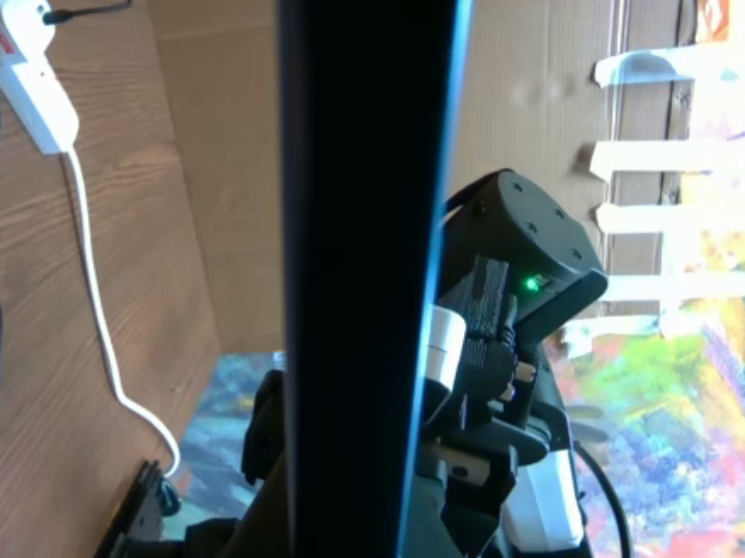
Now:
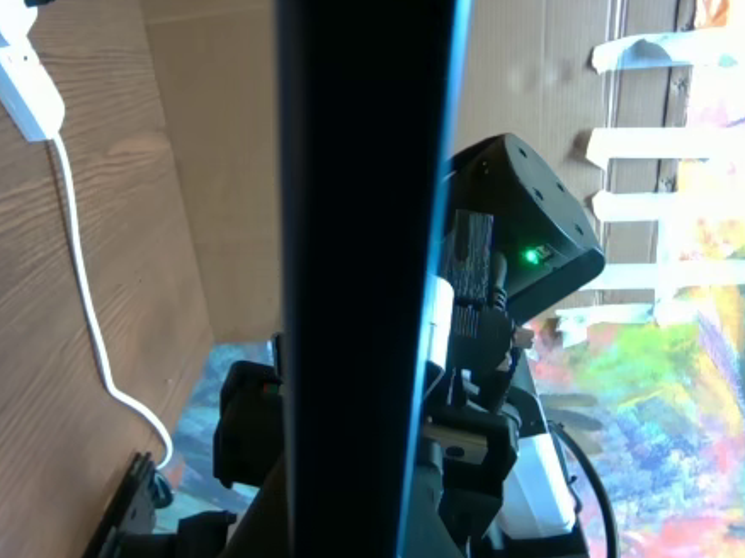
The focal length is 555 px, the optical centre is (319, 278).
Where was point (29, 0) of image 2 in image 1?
[47, 19]
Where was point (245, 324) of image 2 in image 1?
[251, 334]
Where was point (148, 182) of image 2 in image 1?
[158, 194]
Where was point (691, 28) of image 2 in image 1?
[692, 42]
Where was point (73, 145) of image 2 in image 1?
[87, 157]
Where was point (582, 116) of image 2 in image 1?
[585, 130]
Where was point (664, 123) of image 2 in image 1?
[667, 136]
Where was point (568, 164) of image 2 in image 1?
[572, 177]
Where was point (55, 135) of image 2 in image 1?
[69, 148]
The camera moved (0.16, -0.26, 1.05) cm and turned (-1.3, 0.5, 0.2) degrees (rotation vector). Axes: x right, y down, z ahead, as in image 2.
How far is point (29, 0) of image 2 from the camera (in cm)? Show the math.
Same point in image 1: (47, 19)
Lens distortion: small
Corrected for the turn = (47, 19) rotated by (1.3, -0.5, -0.2) degrees = (37, 3)
Parallax in x = 37 - 29 = 8 px, too small to triangulate
Depth by eye ≈ 46.5 cm
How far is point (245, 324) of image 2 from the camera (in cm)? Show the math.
Same point in image 1: (251, 334)
Lens distortion: small
Corrected for the turn = (251, 334) rotated by (1.3, -0.5, -0.2) degrees = (246, 322)
Parallax in y = 322 - 324 = -2 px, too small to triangulate
Depth by eye ≈ 109.0 cm
